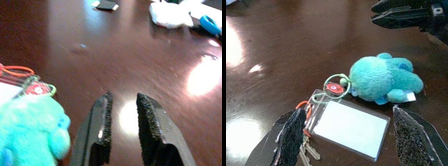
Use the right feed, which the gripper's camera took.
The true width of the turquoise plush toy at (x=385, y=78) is 0.087 m.
